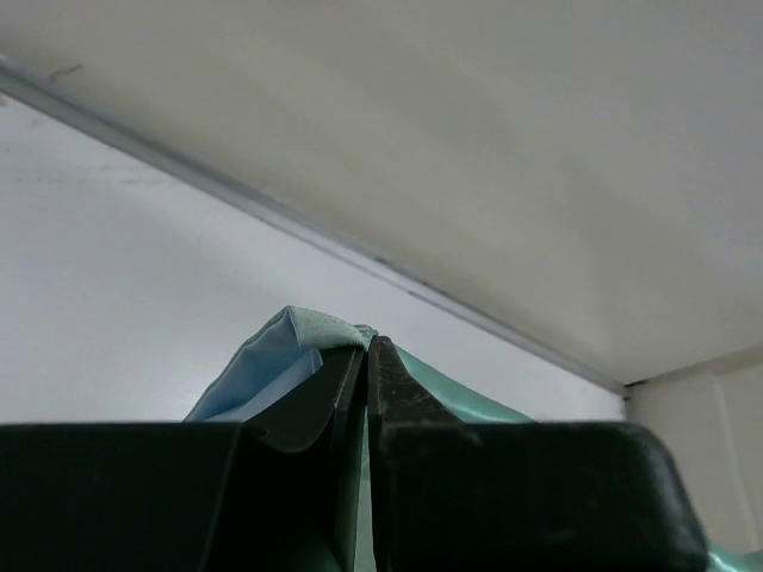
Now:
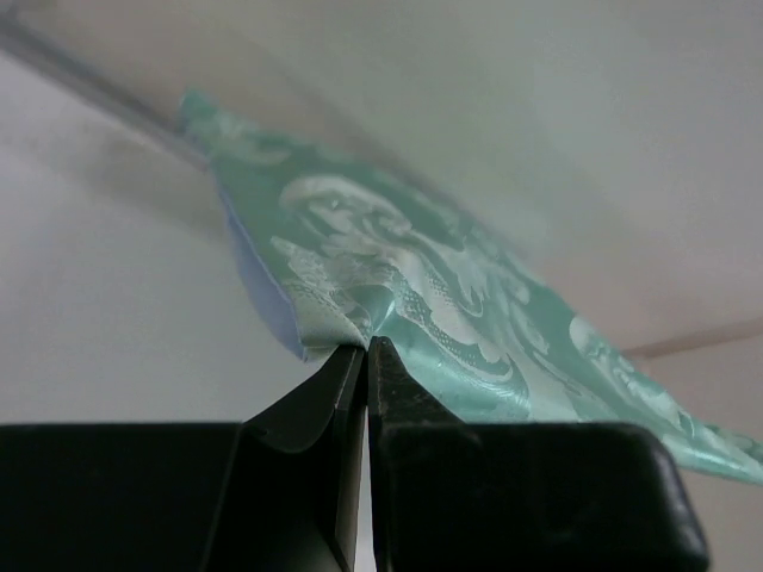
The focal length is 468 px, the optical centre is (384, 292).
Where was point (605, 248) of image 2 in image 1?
[634, 238]
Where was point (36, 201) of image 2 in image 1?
[66, 216]
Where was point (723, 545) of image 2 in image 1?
out of view
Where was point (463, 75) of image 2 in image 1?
[432, 65]
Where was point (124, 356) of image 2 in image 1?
[133, 349]
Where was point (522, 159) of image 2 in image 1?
[515, 145]
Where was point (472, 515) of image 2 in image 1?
on the gripper
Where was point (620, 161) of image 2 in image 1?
[621, 136]
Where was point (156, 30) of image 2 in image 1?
[161, 63]
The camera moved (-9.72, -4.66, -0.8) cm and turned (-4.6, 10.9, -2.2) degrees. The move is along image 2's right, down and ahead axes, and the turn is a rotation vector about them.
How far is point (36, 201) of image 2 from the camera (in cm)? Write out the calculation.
In image 1: (66, 216)
Lens distortion: small
Without the rotation = (66, 216) rotated by (4.6, -10.9, 2.2) degrees = (-89, 143)
Disparity in x = -89 - 36 = -125 px
Pixels from centre = -89 - 384 = -473 px
Depth = (focal length * move right - pixels from centre * move ahead) / disparity = (468 * (-9.72) - (-473) * (-0.8)) / (-125) = (-4548.96 - 378.4) / (-125) = -4927.36 / (-125) = 39.4 cm
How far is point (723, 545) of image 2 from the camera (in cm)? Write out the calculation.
In image 1: out of view, so can't triangulate
Estimated depth: about 74.4 cm
